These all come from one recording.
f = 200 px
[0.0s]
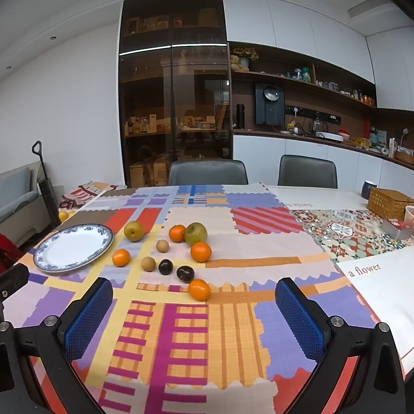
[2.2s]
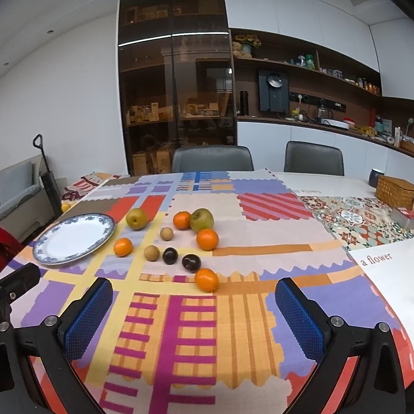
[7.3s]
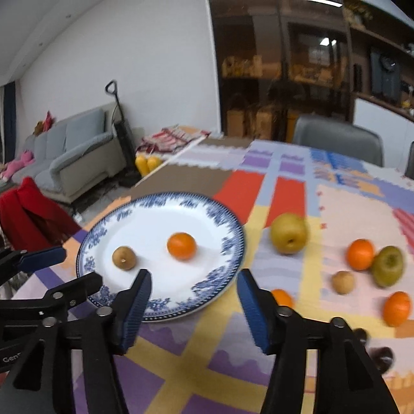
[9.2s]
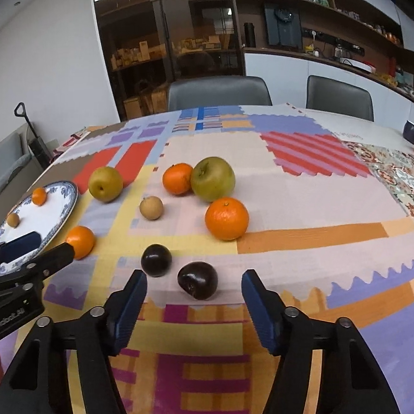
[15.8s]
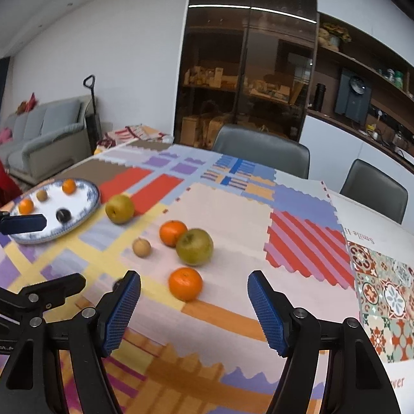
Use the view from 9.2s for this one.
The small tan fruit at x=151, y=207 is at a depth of 21cm.
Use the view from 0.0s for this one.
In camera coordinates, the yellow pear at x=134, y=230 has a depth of 43cm.
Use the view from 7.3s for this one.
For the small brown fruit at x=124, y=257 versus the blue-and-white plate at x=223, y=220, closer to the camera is the small brown fruit.
